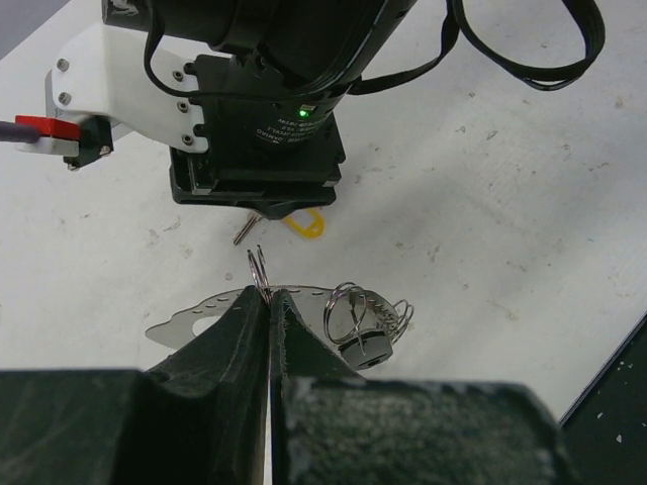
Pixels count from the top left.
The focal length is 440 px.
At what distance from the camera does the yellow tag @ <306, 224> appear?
0.365 m
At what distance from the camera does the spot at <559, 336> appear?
0.304 m
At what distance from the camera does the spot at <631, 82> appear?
0.370 m
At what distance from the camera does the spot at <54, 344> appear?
0.358 m
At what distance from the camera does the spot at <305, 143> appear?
0.242 m
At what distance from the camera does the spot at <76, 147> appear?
0.195 m
